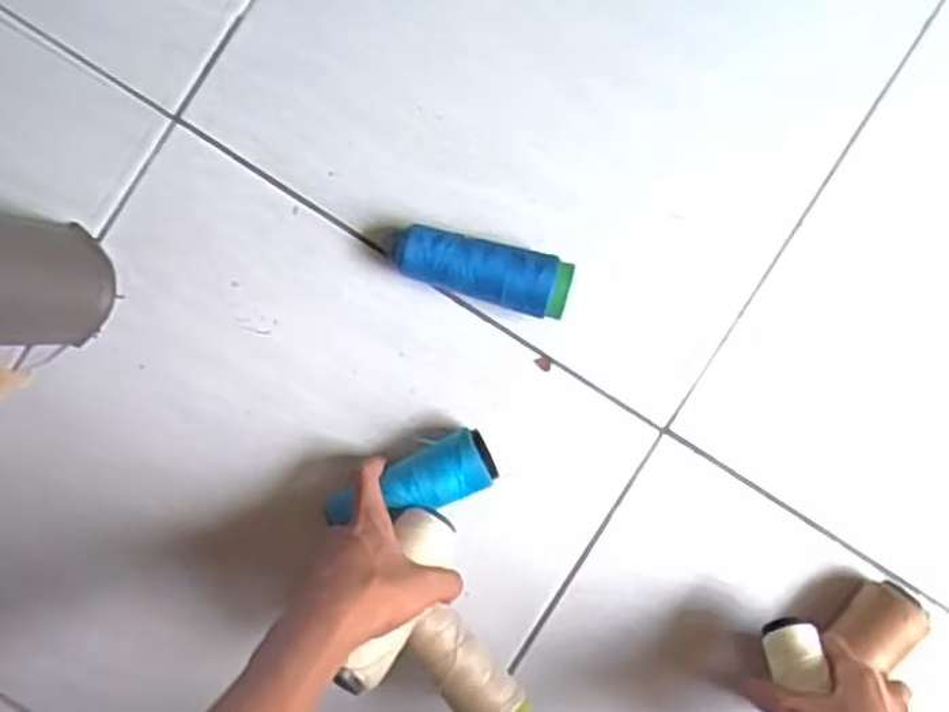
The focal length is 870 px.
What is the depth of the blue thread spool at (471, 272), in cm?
57.7
